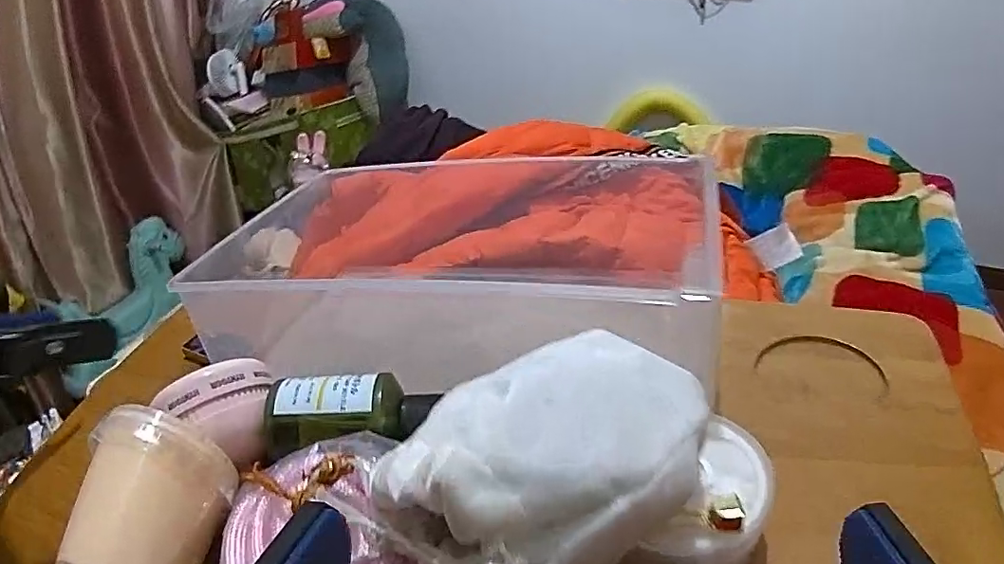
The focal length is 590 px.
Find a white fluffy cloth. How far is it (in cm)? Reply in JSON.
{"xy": [551, 463], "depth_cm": 13.7}
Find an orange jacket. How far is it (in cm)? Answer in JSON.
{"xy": [636, 223], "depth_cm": 34.3}
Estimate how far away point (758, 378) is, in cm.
27.9
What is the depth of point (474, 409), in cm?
15.1
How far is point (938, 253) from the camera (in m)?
0.646
